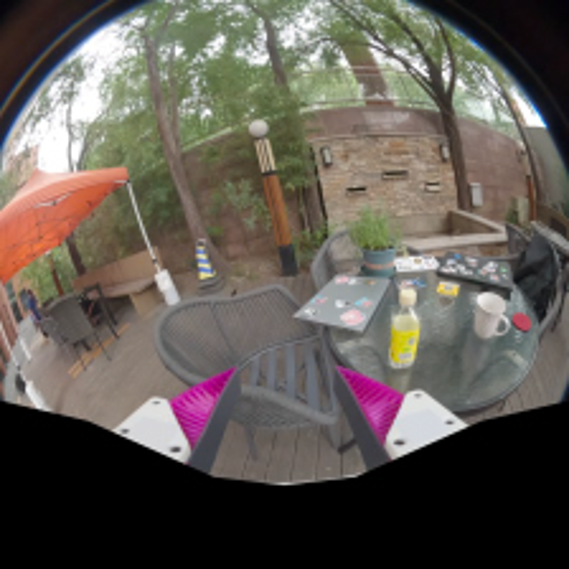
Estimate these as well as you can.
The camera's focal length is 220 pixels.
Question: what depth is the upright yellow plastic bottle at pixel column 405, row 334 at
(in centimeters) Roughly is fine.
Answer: 38

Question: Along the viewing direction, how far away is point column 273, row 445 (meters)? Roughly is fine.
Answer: 1.03

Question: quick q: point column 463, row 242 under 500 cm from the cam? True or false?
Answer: True

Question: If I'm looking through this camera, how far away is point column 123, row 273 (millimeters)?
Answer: 3045

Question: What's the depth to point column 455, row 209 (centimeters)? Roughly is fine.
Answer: 302

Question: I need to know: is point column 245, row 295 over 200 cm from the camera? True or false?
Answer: False

